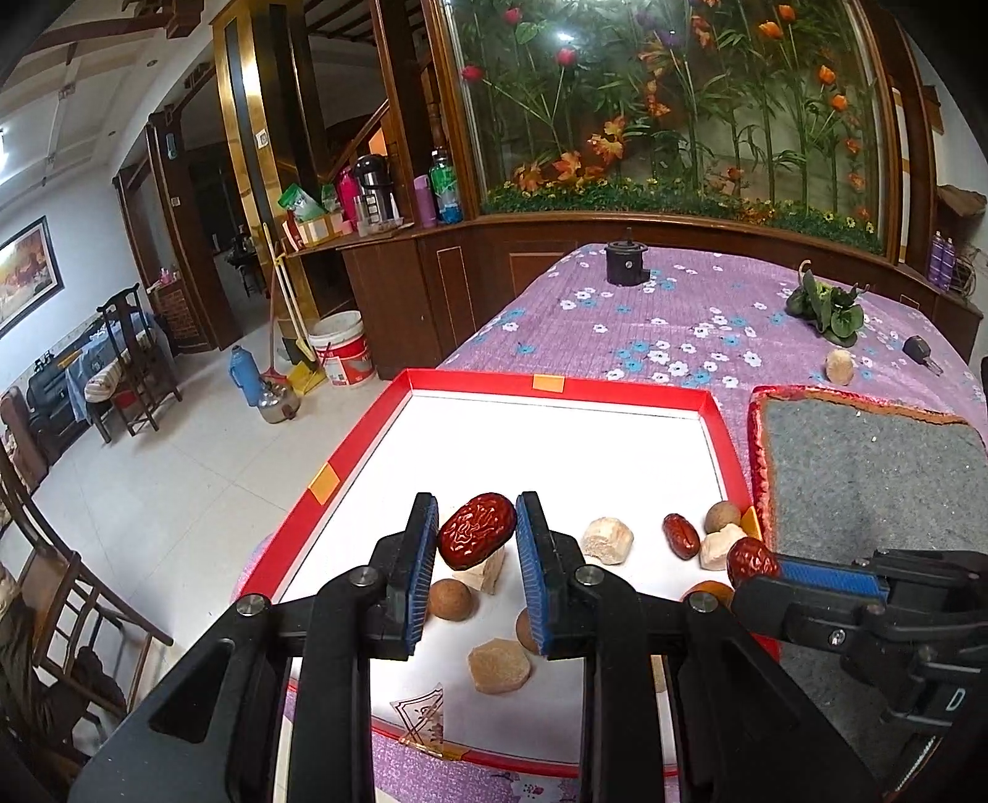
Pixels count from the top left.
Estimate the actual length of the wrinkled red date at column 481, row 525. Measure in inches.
1.0 inches
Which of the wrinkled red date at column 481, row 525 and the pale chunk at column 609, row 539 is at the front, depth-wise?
the wrinkled red date
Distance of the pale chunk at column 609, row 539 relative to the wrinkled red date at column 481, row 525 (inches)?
3.8 inches
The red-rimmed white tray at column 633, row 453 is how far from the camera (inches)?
9.8 inches
